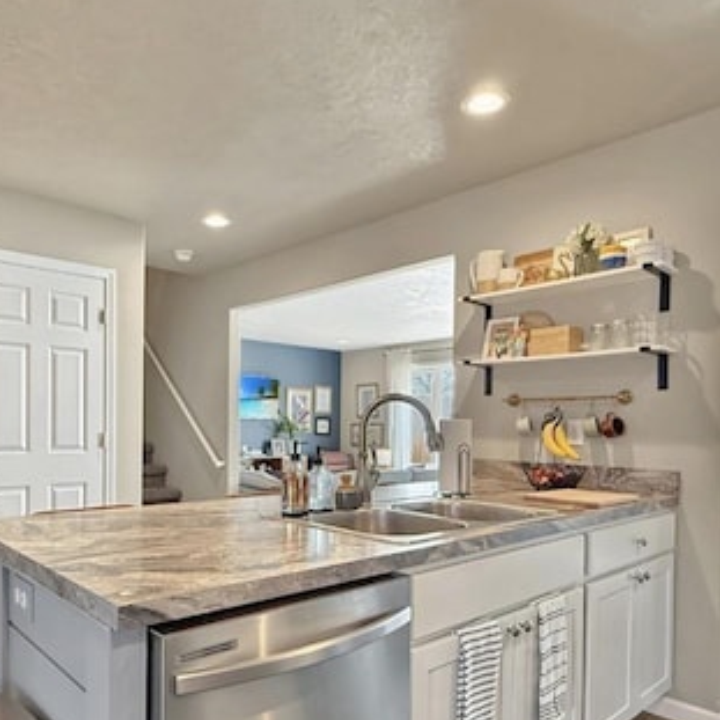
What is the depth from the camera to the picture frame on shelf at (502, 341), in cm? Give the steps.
Opposite edges: (484, 338), (527, 338)
Actual size across the line of sight ≈ 20.6 cm
Apparent size = 527 - 484 = 43 px
Focal length ≈ 630 px
Distance = focal length * actual size / apparent size = 630 * 20.6 / 43 = 301.8 cm
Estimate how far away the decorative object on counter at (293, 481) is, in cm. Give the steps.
Opposite edges: (295, 454), (296, 516)
Actual size across the line of sight ≈ 19.8 cm
Apparent size = sqrt((296 - 295)^2 + (516 - 454)^2) = 62 px
Distance = focal length * actual size / apparent size = 630 * 19.8 / 62 = 201.2 cm
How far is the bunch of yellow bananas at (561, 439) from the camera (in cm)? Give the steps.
Opposite edges: (554, 408), (577, 462)
Actual size across the line of sight ≈ 27.2 cm
Apparent size = sqrt((577 - 554)^2 + (462 - 408)^2) = 59 px
Distance = focal length * actual size / apparent size = 630 * 27.2 / 59 = 290.4 cm
